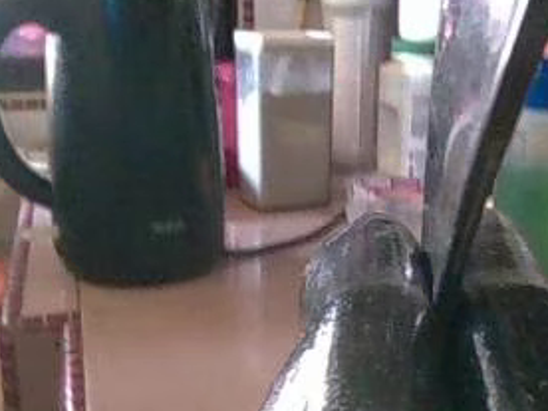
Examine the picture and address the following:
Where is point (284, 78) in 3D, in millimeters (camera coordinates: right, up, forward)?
(14, 141, 892)

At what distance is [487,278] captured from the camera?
2.82 inches

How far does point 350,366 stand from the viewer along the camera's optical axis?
0.063m

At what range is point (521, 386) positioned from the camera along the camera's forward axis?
0.061m

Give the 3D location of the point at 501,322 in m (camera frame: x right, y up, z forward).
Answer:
(0.019, -0.010, 0.066)

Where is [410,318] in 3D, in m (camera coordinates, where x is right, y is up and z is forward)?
(0.012, -0.010, 0.068)

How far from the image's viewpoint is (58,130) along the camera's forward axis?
70.1 cm

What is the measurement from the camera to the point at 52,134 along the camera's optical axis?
0.710m

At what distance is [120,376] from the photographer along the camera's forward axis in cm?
54.5

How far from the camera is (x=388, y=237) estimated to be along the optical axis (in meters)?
0.080

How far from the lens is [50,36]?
0.690m

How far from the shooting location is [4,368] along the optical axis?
0.642m
